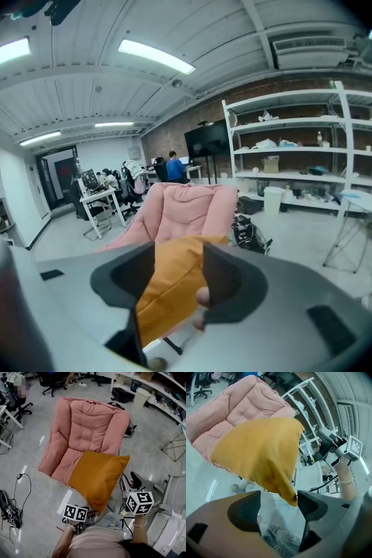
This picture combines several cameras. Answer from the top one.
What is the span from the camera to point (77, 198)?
1348mm

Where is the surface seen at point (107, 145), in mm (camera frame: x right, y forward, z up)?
(-3523, 4119, 1856)

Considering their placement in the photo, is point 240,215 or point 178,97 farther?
point 178,97

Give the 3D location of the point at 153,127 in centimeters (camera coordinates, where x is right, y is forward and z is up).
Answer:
(-132.8, 410.4, 238.5)

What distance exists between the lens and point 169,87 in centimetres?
196.1

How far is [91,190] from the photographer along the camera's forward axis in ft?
5.075

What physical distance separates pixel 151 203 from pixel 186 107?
3.185 m

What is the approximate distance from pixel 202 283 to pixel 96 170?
542.6 centimetres

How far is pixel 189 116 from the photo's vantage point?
3010 mm

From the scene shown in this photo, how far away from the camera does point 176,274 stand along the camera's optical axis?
14.6 centimetres

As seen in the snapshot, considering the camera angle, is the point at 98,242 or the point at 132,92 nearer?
the point at 98,242

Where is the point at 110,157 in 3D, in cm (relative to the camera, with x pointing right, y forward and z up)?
(-342.5, 427.3, 133.3)

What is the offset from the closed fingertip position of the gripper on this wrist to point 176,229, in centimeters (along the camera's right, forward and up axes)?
(-4.6, 55.8, -22.2)

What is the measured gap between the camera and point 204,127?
2357mm

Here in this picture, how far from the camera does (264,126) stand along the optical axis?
1605 millimetres

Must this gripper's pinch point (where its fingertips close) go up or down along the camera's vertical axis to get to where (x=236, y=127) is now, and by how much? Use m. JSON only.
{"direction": "up", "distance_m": 1.080}

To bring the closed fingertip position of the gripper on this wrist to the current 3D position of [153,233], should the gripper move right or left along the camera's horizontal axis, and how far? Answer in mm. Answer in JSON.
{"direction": "left", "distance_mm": 219}

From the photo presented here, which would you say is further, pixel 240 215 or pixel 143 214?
pixel 240 215

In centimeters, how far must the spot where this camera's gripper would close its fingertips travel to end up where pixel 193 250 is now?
9.7

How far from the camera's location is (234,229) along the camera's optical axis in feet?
4.164

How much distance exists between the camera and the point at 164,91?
2338 mm

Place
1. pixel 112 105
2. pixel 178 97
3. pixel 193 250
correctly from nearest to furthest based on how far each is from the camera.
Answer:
1. pixel 193 250
2. pixel 112 105
3. pixel 178 97

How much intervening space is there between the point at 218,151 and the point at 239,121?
0.851 meters

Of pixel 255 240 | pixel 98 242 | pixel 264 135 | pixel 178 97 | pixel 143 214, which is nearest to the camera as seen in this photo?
pixel 143 214

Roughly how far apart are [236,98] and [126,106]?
9.631ft

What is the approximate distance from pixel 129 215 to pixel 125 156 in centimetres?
367.2

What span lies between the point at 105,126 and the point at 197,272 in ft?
16.249
